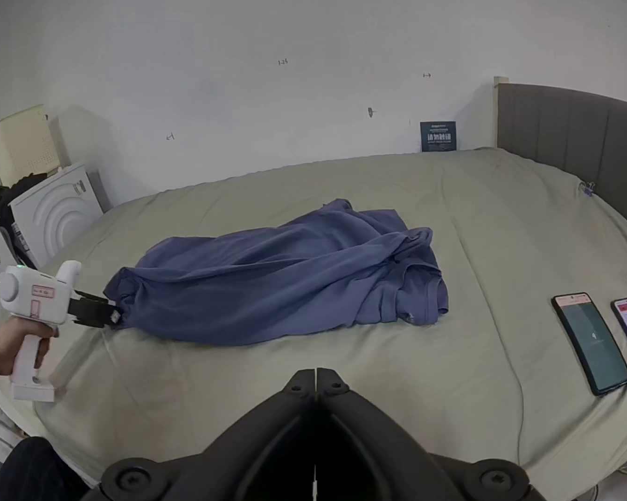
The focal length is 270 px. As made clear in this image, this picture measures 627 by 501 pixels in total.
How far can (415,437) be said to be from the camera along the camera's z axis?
0.194 meters

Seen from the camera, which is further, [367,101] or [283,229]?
[367,101]

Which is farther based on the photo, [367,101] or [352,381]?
[367,101]

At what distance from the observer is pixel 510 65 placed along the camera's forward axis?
80.5 centimetres

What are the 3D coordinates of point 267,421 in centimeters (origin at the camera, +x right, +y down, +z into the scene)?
(-1.4, 5.2, 6.9)

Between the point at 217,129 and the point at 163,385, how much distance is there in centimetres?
116.7

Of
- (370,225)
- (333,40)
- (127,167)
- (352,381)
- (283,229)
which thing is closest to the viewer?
(352,381)

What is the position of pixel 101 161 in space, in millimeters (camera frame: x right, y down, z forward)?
(-1304, -567, 1232)

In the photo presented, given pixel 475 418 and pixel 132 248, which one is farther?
pixel 132 248

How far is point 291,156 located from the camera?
1.183 m

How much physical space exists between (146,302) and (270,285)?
214 millimetres

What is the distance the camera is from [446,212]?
0.513 metres

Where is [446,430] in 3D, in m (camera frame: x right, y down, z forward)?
(0.126, 0.169, 0.191)

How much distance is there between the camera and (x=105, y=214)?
3.741 feet

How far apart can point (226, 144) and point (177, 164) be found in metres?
0.306

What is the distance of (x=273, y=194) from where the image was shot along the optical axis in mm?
788

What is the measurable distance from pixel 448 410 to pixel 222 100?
1322mm

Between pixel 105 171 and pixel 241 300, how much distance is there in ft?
5.281

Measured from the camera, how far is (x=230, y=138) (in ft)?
3.783

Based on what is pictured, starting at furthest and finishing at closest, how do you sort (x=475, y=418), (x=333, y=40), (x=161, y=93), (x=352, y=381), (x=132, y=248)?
(x=161, y=93) > (x=333, y=40) > (x=132, y=248) > (x=352, y=381) > (x=475, y=418)

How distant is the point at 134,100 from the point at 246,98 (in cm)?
64.6

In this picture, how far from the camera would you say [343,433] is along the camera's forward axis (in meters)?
0.068

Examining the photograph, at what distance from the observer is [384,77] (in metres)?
0.957
